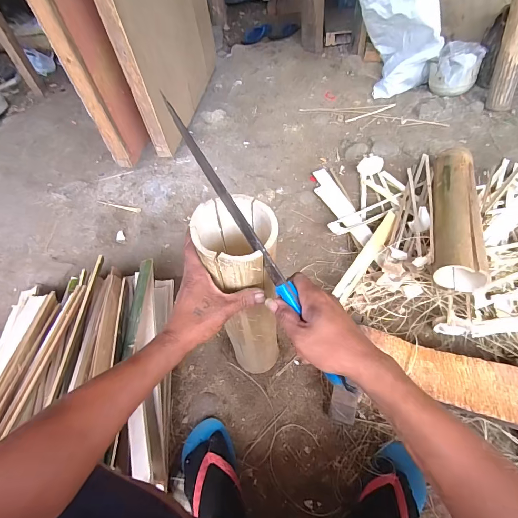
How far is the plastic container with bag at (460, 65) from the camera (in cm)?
120.9
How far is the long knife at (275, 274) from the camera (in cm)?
37.9
